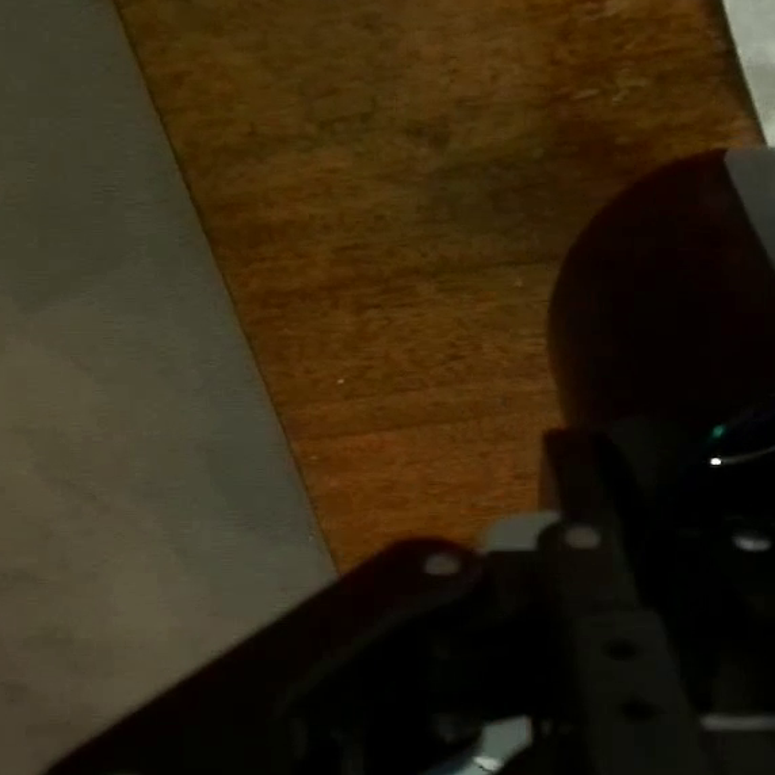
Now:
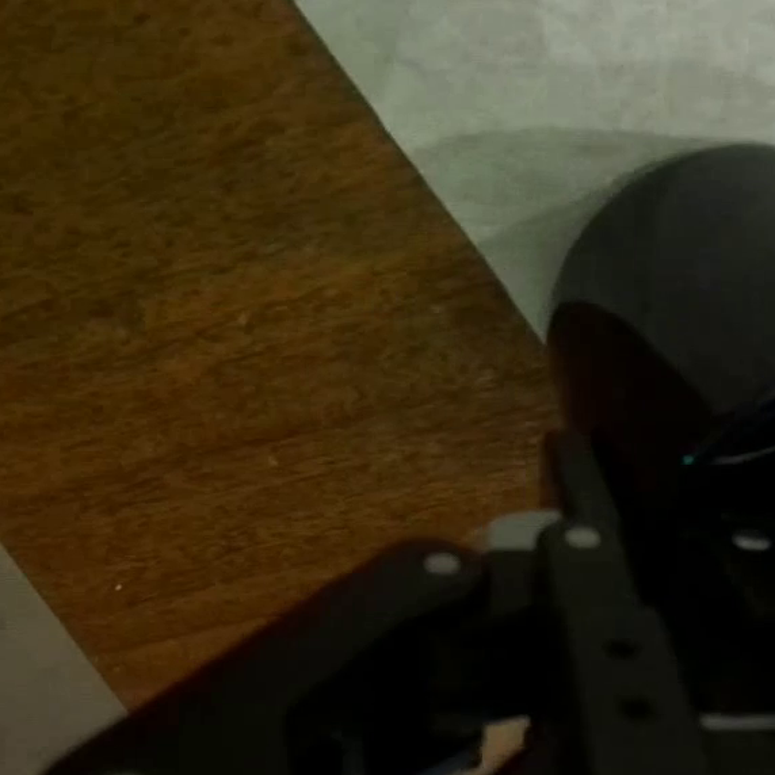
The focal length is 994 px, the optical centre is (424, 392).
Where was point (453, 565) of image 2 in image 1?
on the gripper
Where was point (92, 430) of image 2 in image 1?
[366, 236]
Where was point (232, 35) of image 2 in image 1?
out of view
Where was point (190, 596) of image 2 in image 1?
[403, 396]
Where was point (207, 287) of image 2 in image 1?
[516, 121]
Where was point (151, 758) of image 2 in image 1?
on the gripper
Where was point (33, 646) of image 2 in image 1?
out of view
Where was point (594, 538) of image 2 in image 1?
on the gripper
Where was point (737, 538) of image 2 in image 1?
on the gripper
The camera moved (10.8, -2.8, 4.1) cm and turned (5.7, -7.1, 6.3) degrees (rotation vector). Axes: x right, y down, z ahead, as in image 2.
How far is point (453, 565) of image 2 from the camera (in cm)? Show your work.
Match in image 1: it moves with the camera, so can't triangulate
Depth by eye ≈ 11.9 cm
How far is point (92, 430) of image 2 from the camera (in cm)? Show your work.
Match in image 1: (366, 236)
Lens distortion: small
Without the rotation = (366, 236) rotated by (-5.7, 7.1, -6.3) degrees = (478, 337)
Disparity in x = 478 - 92 = 386 px
Pixels from centre = 478 - 424 = 54 px
Depth = (focal length × move right - pixels from centre × move ahead) / disparity = (994 × 10.8 - 54 × 4.1) / 386 = (10735.2 - 221.4) / 386 = 10513.8 / 386 = 27.2 cm
